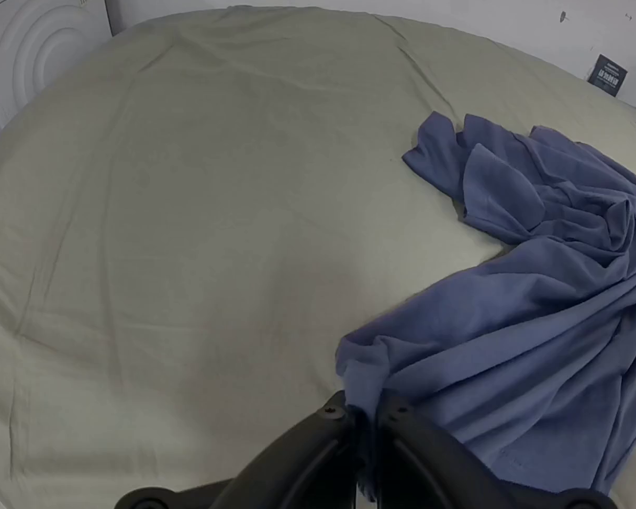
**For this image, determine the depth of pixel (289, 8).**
62.9 cm

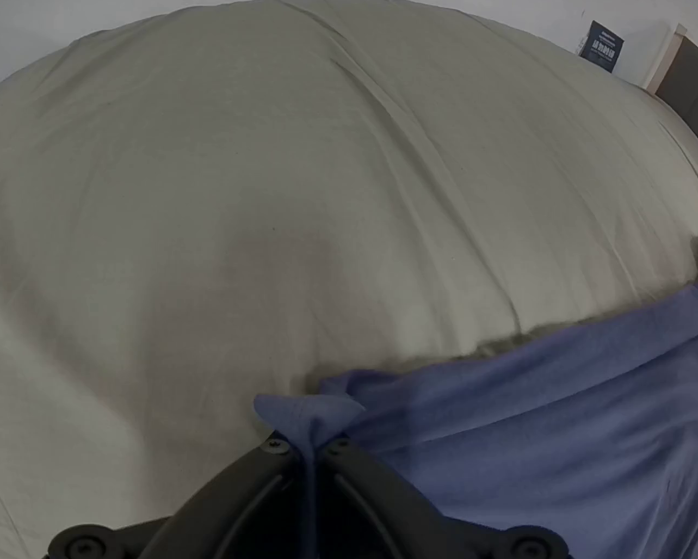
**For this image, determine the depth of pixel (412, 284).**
13.3 cm

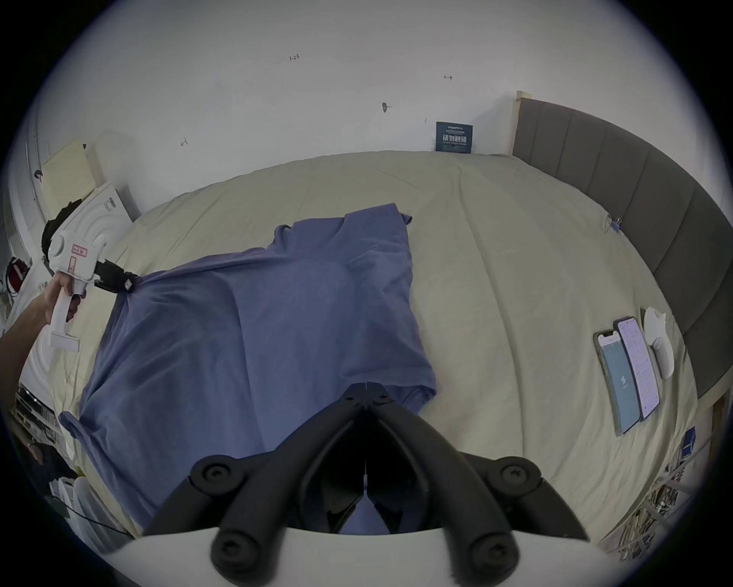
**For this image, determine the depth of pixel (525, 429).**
13.7 cm

